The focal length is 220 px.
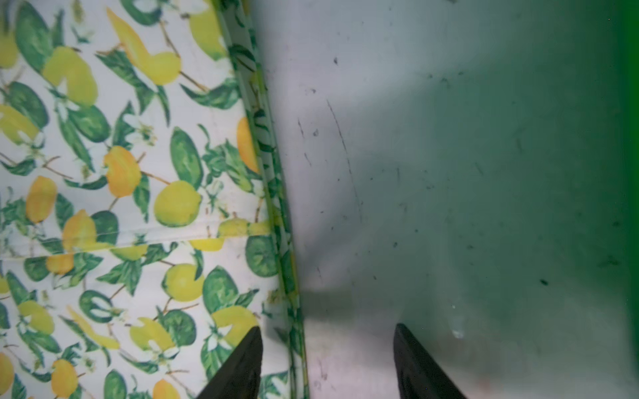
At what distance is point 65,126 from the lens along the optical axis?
0.11 meters

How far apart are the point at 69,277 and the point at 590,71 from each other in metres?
0.25

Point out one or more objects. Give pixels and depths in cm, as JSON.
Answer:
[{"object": "lemon skirt", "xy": [120, 172], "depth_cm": 10.8}]

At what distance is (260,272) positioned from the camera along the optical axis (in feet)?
0.33

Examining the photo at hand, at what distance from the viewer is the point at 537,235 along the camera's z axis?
83 mm

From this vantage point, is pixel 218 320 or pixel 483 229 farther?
pixel 218 320

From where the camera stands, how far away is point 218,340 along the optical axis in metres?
0.11

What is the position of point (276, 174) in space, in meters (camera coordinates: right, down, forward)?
(-0.022, -0.014, 0.101)

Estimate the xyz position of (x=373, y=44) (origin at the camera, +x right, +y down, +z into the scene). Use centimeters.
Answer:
(2.0, -6.2, 9.1)

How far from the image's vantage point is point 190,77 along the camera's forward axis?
93mm

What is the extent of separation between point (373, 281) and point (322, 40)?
99 millimetres

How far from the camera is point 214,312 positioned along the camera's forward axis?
0.359ft

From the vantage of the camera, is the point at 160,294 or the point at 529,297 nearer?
the point at 529,297

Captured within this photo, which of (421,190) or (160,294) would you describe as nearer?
(421,190)

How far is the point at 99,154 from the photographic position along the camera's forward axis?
108 millimetres

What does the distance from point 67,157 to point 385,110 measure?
0.503ft

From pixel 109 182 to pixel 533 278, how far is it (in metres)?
0.19

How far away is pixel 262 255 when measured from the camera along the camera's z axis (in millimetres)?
100
